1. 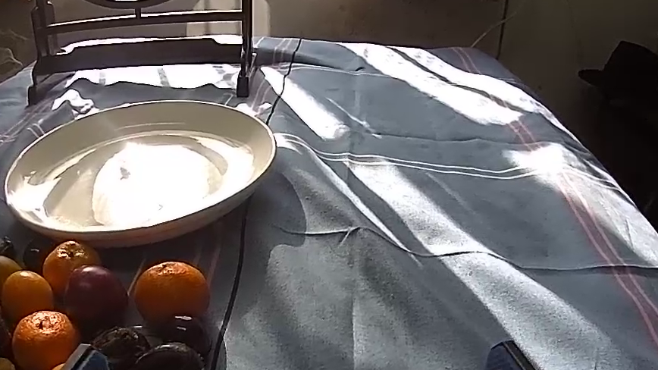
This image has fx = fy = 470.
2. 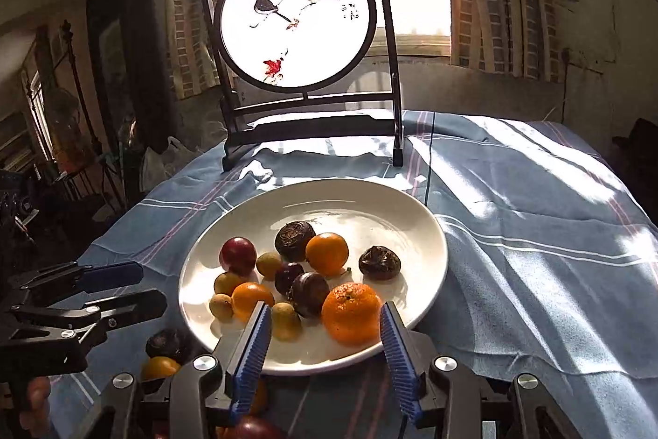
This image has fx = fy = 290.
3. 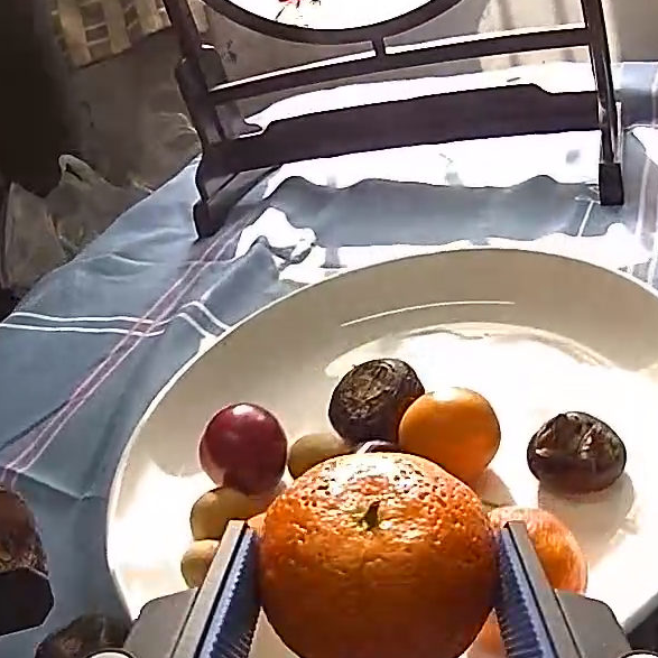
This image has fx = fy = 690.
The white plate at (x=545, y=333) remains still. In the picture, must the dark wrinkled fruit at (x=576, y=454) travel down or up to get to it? Up.
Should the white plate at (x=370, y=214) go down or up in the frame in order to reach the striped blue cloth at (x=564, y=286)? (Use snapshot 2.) Down.
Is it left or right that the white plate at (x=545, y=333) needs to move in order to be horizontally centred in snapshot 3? Left.
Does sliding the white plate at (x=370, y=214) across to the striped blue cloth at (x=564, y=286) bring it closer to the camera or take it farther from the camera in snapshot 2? Closer.
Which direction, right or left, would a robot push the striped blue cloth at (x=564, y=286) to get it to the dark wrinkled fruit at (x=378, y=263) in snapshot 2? Left.
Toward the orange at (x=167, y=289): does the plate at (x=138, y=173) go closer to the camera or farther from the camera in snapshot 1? Closer.
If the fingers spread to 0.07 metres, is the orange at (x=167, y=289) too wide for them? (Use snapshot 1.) No.
